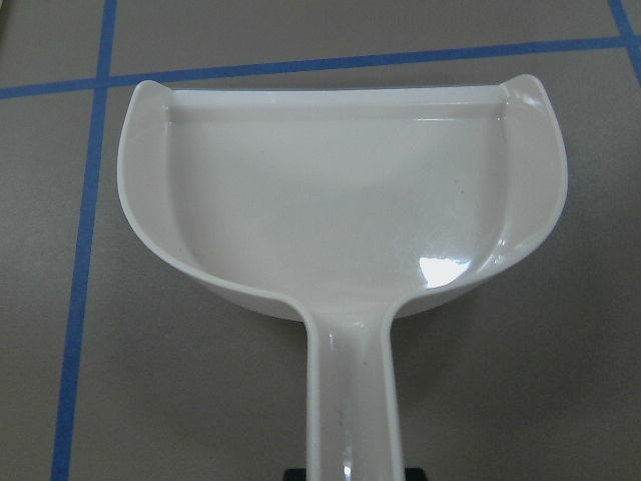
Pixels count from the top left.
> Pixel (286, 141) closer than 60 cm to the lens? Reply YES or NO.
YES
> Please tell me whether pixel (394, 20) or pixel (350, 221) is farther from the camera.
Pixel (394, 20)
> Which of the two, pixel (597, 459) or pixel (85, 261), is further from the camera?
Pixel (85, 261)
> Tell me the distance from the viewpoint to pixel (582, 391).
26.0 cm
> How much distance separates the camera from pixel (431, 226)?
26.4 cm
